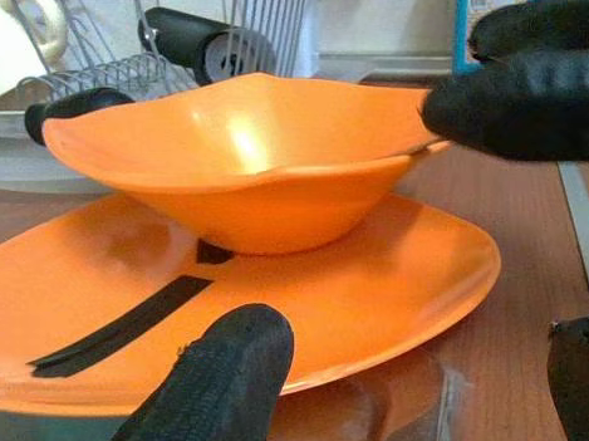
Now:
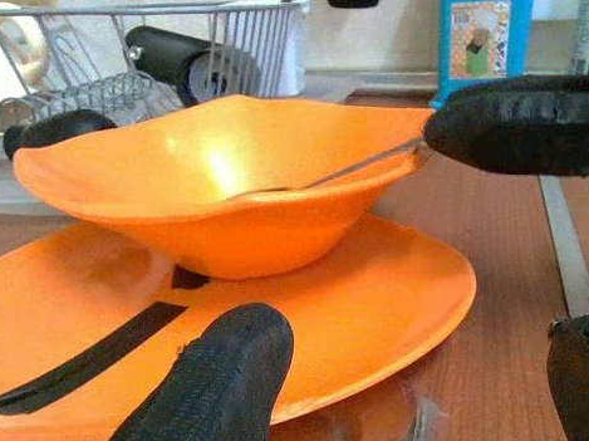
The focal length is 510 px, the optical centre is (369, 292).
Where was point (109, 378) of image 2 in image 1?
[141, 346]
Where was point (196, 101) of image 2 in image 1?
[213, 81]
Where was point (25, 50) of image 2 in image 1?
[43, 31]
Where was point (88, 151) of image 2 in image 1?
[114, 126]
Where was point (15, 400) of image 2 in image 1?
[51, 364]
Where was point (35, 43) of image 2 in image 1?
[54, 22]
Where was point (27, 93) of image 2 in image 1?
[46, 72]
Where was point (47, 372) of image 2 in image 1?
[79, 339]
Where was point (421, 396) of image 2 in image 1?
[448, 367]
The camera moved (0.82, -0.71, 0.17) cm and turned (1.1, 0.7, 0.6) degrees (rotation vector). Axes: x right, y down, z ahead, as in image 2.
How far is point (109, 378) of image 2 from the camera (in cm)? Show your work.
Same point in image 1: (141, 346)
Lens distortion: small
Corrected for the turn = (141, 346) rotated by (-1.1, -0.7, -0.6) degrees = (134, 359)
Shift in x = 134 - 109 = 25 px
Pixels from centre = 134 - 369 = -235 px
Depth = (focal length × move right - pixels from centre × move ahead) / shift = (510 × 0.82 - (-235) × 0.17) / 25 = (418.2 - (-39.95)) / 25 = 458.15 / 25 = 18.3 cm
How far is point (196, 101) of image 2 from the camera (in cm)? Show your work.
Same point in image 1: (213, 81)
Lens distortion: small
Corrected for the turn = (213, 81) rotated by (-1.1, -0.7, -0.6) degrees = (205, 93)
Shift in x = 205 - 196 = 9 px, too small to triangulate
Depth ≈ 48.0 cm
